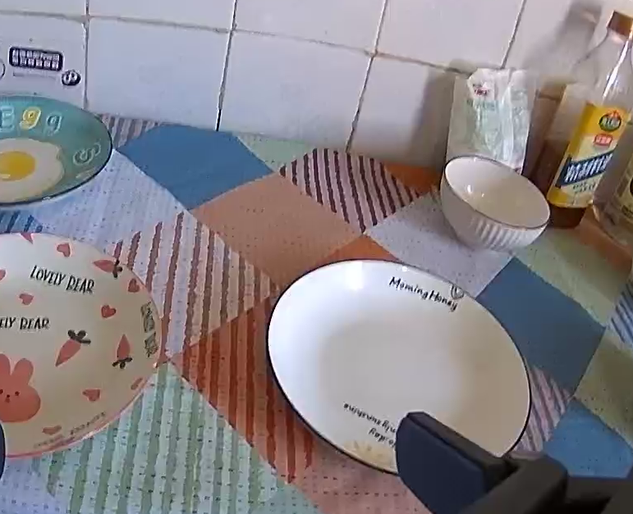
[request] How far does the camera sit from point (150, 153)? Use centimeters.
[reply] 62.1
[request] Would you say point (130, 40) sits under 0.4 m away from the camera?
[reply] nope
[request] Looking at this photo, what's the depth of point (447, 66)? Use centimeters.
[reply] 65.3
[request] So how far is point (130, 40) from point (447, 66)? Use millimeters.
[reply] 346
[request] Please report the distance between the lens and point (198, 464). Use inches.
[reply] 14.6
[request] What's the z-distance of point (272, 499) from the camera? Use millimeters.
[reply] 365
